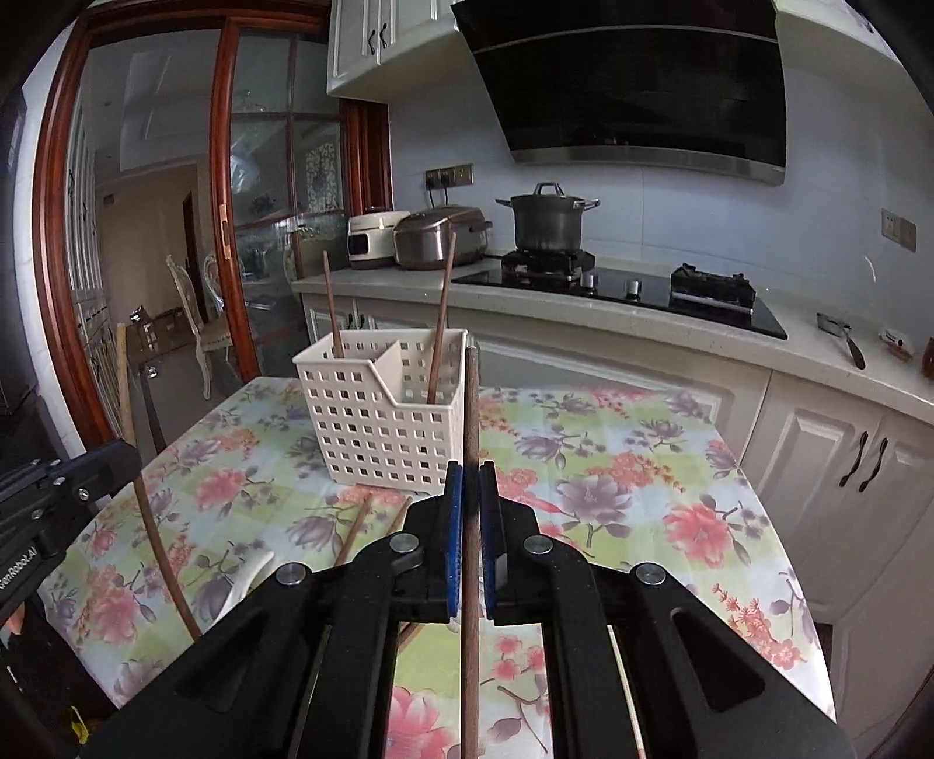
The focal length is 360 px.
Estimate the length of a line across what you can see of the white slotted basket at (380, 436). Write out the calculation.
Physical span ~ 15.9 cm
Edges: (375, 485), (380, 330)
Span in pixels = sqrt((380 - 375)**2 + (485 - 330)**2) = 155 px
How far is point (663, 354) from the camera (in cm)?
59.6
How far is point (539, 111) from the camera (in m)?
0.86
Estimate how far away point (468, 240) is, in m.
1.17
